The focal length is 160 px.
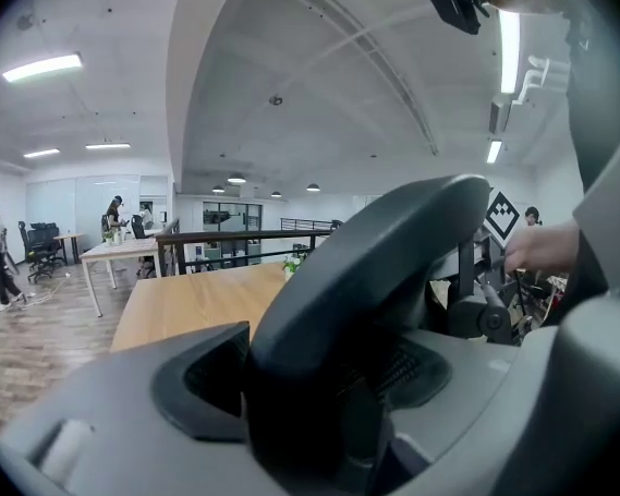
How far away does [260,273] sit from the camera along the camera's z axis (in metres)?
1.174

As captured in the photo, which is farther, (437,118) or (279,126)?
(279,126)

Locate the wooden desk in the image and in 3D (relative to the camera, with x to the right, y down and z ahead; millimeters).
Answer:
[195, 301], at (-560, 267, 690)

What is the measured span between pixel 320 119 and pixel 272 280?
379.7 cm

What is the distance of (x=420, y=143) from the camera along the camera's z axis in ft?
11.914

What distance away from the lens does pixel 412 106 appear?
2162mm

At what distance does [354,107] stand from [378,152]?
2412 mm

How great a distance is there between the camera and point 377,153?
475.4 centimetres

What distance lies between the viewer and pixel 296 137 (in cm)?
397.4

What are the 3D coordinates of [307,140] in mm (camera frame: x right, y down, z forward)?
(-44, -3013, 4092)

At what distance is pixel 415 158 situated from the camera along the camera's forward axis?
13.984ft

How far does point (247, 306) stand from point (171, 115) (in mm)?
1932

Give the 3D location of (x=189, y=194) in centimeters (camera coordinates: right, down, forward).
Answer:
(-497.7, -219.7, 565.6)

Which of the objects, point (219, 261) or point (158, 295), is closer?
point (158, 295)

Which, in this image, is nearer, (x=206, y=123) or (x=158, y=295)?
(x=158, y=295)

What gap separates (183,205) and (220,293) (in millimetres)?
7058

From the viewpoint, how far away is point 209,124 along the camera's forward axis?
116.35 inches

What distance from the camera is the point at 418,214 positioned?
72 mm
